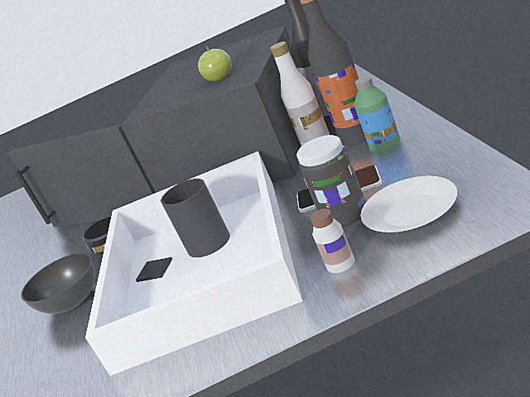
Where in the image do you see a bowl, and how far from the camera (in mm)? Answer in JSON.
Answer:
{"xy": [60, 281], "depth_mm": 1314}

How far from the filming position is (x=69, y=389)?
1.047 metres

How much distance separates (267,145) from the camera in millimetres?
1335

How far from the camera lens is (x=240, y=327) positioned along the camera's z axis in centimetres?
101.4

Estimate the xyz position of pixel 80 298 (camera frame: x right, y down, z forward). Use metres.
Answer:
(-0.317, 0.173, 1.230)

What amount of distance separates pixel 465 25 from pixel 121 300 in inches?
119.49

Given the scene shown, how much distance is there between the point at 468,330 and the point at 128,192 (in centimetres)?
93.8

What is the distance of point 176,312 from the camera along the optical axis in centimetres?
100.0

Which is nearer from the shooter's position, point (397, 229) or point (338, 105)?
point (397, 229)

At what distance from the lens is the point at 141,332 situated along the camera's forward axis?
1008 millimetres

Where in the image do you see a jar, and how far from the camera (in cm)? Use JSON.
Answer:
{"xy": [331, 179], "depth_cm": 109.5}

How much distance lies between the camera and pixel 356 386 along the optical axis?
1798mm

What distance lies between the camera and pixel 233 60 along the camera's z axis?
1.460m

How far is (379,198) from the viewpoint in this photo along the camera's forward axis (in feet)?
3.757

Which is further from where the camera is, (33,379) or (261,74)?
(261,74)

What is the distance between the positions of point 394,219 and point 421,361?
2.663ft

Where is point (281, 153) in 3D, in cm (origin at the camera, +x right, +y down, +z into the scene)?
(3.2, -8.4, 133.8)

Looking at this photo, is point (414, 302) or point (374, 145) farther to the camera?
point (374, 145)

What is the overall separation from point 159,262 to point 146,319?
0.867ft
